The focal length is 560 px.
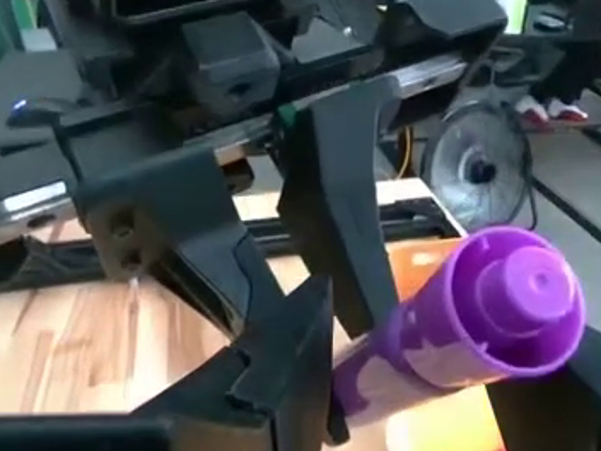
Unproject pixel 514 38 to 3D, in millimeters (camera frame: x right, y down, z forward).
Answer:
(969, -845, 2382)

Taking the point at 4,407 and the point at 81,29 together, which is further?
the point at 4,407

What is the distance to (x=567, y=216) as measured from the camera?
8.585 ft

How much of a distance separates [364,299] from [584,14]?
2.905m

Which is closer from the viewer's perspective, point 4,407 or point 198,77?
point 198,77

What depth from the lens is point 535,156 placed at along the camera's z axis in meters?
3.238

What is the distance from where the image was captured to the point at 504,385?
0.086 metres

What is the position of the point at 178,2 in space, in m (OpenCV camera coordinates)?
(-0.029, -0.054, 0.136)

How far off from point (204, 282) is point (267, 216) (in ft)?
2.274

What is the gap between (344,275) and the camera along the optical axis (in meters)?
0.144

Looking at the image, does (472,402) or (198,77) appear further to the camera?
(472,402)

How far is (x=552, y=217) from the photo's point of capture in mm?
2606

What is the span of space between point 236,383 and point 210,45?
9.7 centimetres

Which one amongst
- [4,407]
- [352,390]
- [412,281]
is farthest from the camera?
[412,281]

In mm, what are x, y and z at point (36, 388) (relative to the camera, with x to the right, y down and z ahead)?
(-254, 158, 571)

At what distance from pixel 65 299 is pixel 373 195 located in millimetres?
624

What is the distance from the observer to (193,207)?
0.133 meters

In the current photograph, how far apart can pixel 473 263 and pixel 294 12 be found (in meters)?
0.108

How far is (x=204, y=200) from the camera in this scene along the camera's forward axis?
134 millimetres

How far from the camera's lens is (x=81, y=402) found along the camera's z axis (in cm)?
55.4

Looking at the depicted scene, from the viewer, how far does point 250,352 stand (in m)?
0.074

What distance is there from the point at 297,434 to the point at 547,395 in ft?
0.110

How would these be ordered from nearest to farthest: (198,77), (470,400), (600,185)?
(198,77) → (470,400) → (600,185)
